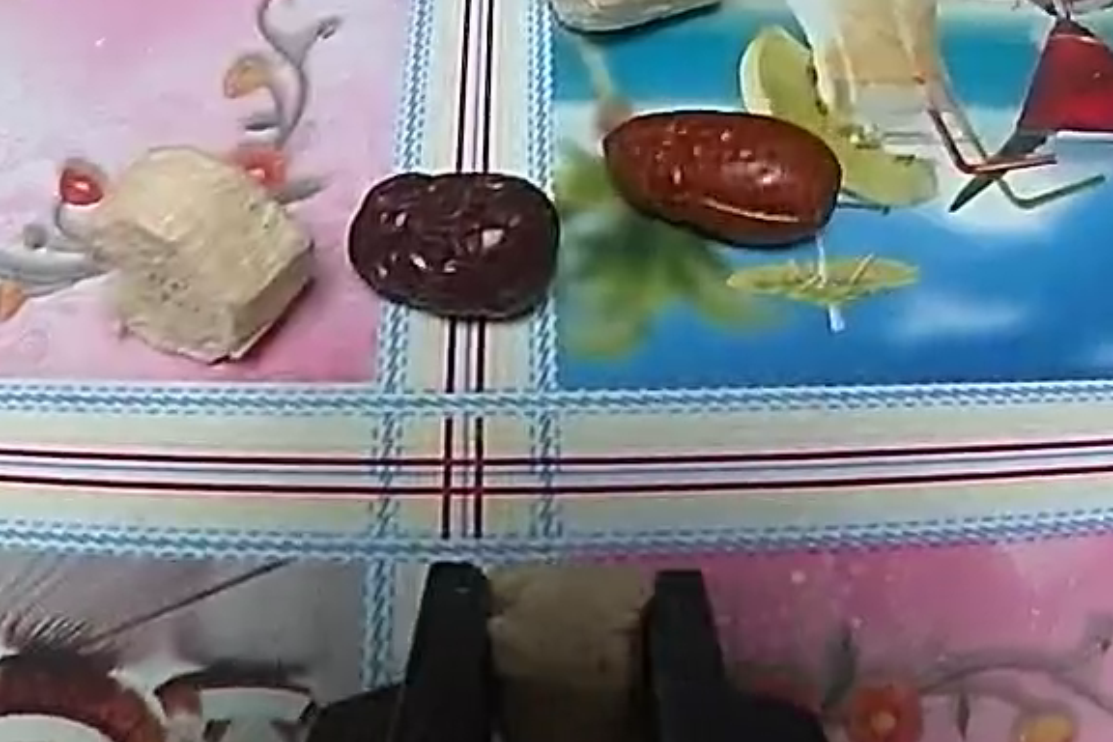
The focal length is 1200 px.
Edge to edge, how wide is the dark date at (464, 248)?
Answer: 1.8 centimeters
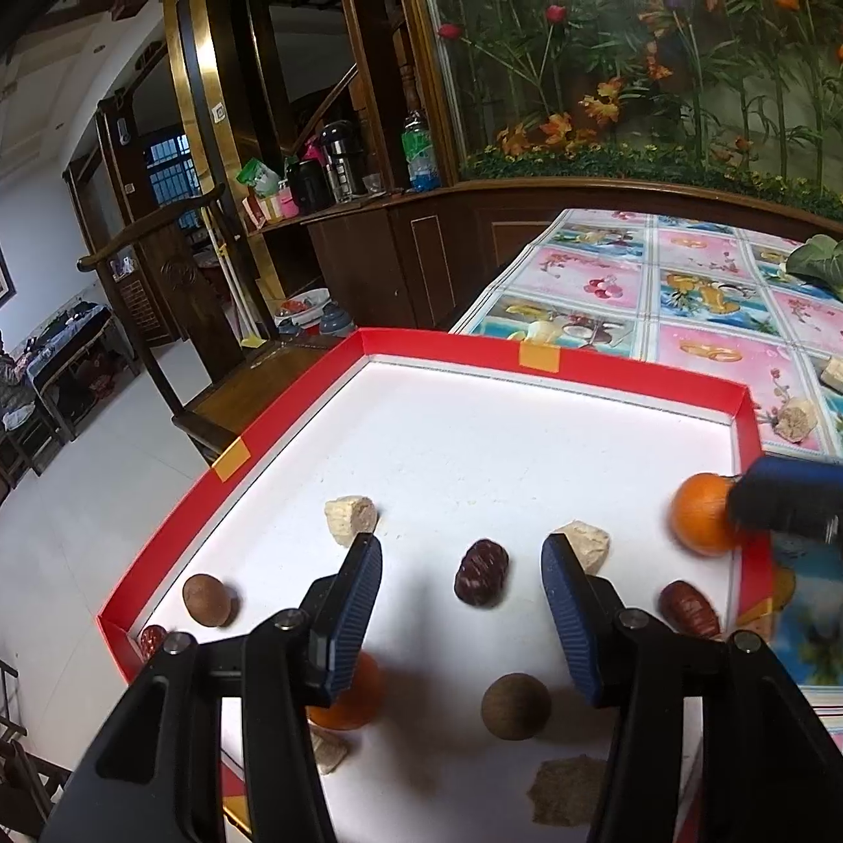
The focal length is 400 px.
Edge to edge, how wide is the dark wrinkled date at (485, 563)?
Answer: 1.8 centimeters
